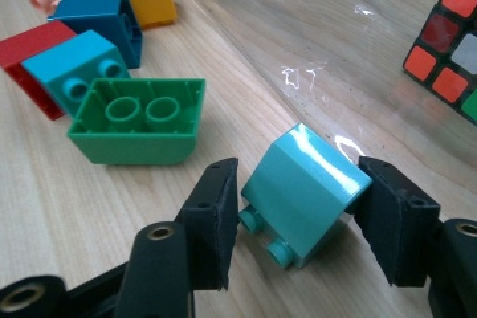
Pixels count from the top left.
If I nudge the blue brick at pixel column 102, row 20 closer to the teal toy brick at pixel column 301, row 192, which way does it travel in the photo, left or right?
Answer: right
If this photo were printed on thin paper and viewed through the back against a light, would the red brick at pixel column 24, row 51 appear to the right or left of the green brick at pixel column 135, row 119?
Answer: right
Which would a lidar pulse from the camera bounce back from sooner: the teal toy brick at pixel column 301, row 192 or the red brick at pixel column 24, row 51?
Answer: the teal toy brick
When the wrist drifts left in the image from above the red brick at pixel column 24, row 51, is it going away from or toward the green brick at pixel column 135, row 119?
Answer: away from
